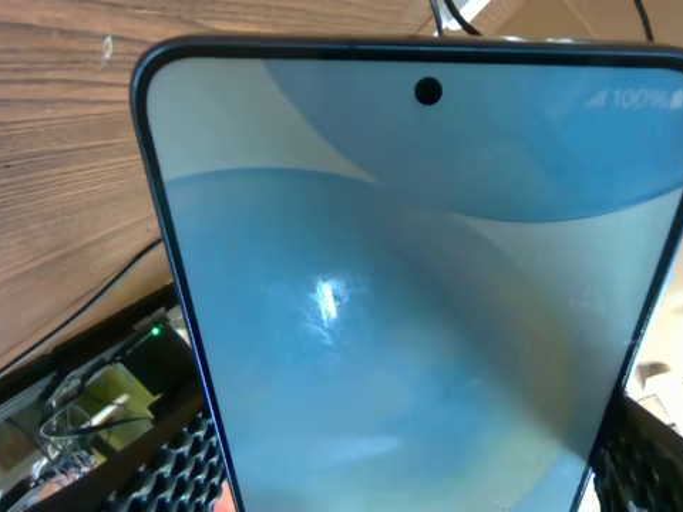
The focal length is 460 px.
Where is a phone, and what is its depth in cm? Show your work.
Position in the image: (426, 286)
Edges: (172, 273), (666, 273)
Size in the image = 666 - 172 = 494 px
True size ≈ 7.5 cm
Depth = focal length × true size / size in the image = 460 × 7.5 / 494 = 7.0 cm
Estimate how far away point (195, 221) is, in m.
0.066
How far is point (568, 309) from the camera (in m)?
0.072
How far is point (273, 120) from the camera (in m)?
0.059
